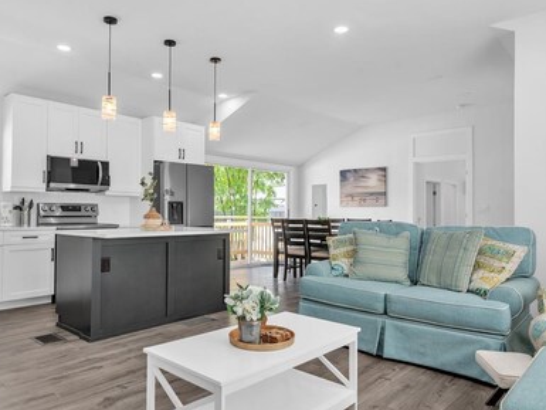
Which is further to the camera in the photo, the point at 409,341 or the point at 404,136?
the point at 404,136

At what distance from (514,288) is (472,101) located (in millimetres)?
4507

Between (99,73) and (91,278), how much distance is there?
278 centimetres

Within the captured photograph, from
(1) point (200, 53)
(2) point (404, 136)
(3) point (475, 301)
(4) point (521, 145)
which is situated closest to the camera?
(3) point (475, 301)

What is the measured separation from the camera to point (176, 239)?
13.3 ft

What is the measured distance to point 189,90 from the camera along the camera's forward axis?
19.5ft

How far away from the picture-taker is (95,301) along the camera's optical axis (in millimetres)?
3454

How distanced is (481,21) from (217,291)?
141 inches

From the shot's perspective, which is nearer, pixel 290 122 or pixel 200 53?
pixel 200 53

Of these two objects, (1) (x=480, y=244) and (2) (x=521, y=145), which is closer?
(1) (x=480, y=244)

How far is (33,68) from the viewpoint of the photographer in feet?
15.4

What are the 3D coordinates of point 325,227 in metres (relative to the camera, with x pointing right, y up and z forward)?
(0.72, -0.31, 5.84)

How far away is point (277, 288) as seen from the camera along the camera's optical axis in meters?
5.82

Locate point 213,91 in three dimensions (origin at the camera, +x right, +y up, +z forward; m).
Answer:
(-0.85, 1.63, 6.07)

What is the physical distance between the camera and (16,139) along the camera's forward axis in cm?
470

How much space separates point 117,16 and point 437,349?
12.0 feet

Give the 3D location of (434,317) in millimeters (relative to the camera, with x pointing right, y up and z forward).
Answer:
(1086, -750, 2885)

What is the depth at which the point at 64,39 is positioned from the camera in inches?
163

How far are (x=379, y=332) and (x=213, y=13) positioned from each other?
2.92m

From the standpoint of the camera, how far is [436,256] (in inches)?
129

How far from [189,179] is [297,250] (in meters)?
1.87

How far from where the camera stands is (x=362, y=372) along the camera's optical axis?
2.90 meters

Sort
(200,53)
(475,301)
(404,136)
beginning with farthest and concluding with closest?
(404,136) > (200,53) > (475,301)
